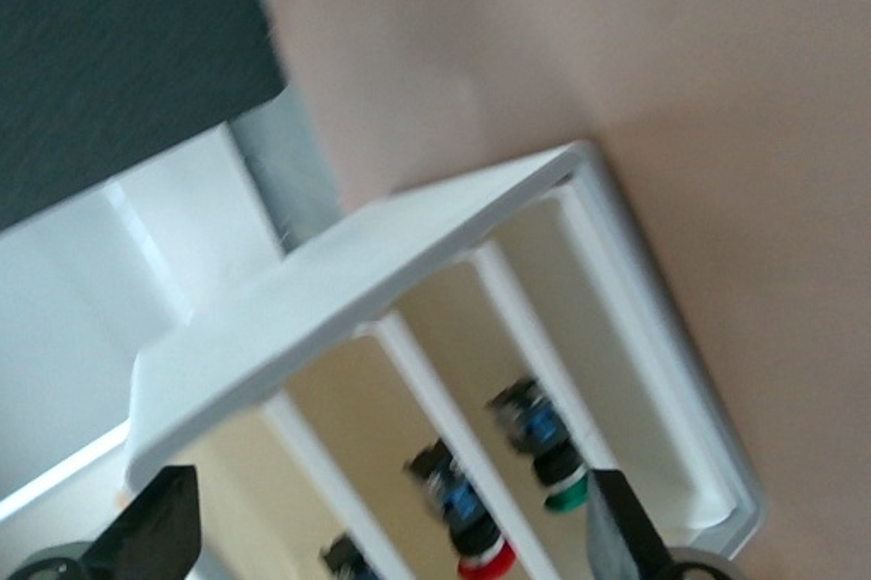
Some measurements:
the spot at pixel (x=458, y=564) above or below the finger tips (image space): below
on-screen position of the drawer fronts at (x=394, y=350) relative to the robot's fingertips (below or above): above
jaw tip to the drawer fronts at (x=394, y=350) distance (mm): 169
